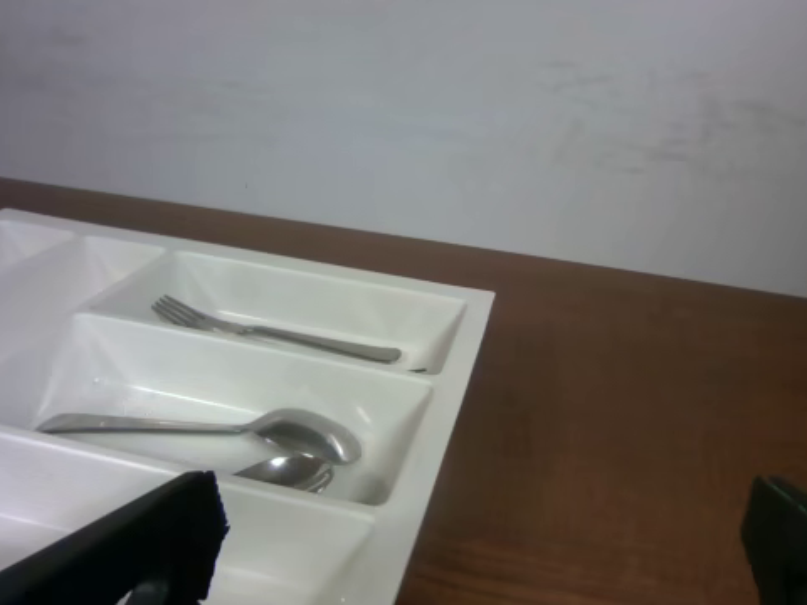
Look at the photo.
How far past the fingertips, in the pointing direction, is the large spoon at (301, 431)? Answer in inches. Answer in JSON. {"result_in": 7.7}
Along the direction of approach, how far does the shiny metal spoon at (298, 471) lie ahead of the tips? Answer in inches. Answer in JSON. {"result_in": 6.7}
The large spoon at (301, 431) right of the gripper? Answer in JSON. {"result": false}
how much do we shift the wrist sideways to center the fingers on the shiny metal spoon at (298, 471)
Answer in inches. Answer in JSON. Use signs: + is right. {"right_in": -4.1}
